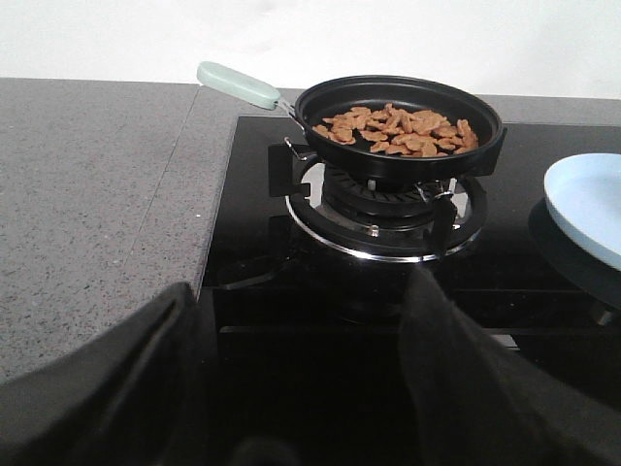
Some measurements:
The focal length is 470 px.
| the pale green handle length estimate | 6.3 cm |
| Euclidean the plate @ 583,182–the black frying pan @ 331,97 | 25.1 cm |
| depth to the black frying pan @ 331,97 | 44.3 cm |
